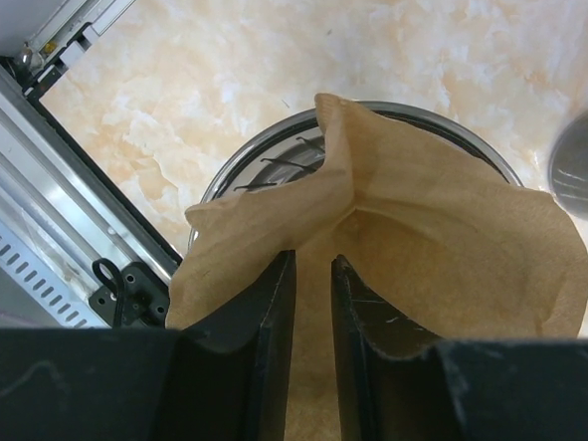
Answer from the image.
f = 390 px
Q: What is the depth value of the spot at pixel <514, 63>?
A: 27.6 cm.
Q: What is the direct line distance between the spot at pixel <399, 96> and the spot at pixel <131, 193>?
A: 23.8 cm.
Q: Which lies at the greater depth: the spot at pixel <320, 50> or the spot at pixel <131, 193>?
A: The spot at pixel <131, 193>.
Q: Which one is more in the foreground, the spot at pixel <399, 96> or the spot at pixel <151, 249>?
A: The spot at pixel <399, 96>.
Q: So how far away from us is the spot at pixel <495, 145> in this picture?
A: 29.7 cm.
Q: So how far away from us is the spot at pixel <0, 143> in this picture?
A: 33.9 cm.
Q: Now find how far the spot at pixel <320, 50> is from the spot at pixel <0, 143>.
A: 28.4 cm.
